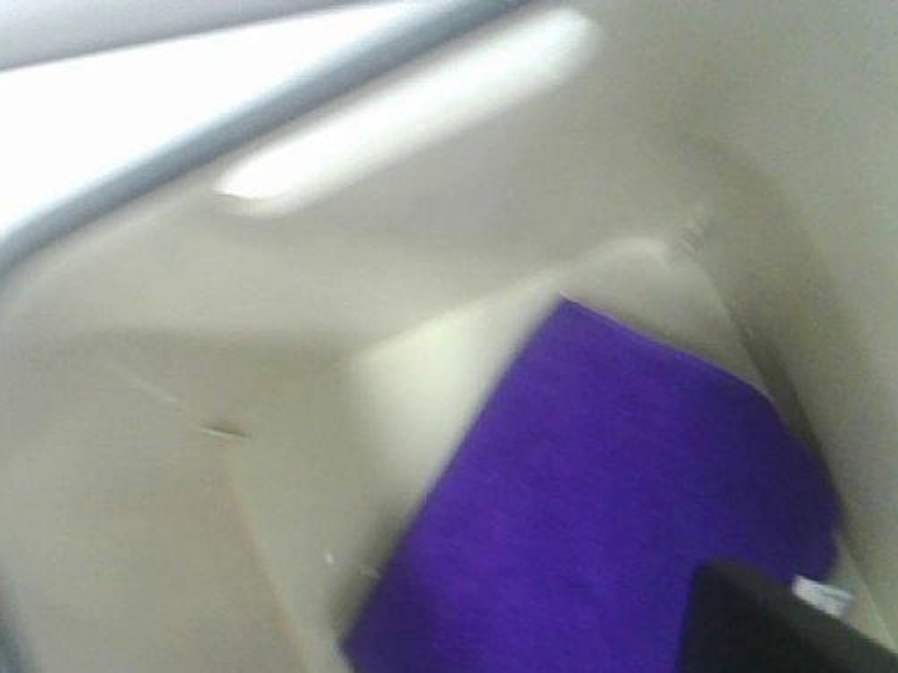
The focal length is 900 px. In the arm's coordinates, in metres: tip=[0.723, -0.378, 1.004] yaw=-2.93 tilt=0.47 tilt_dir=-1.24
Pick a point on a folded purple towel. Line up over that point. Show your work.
Folded purple towel: at (598, 576)
Going straight down, the gripper lands at: (351, 541)
Error right in the image ≈ 0.091 m
Error up in the image ≈ -0.010 m
Image right, in the arm's axes = (cos(yaw), sin(yaw)) = (cos(-2.93), sin(-2.93)) = (-0.978, -0.210)
Image up, in the arm's axes = (-sin(yaw), cos(yaw)) = (0.210, -0.978)
Move = error right · image right + error up · image up = 0.091 · (-0.978, -0.210) + (-0.010) · (0.210, -0.978) = (-0.091, -0.009) m
Target = tip + move = (0.723, -0.378) + (-0.091, -0.009) = (0.632, -0.387) m
Length of the move = √((-0.091)² + (-0.009)²) = 0.091 m
Lined up before moving (within 0.02 m)? 0.091 ≥ 0.02, so no
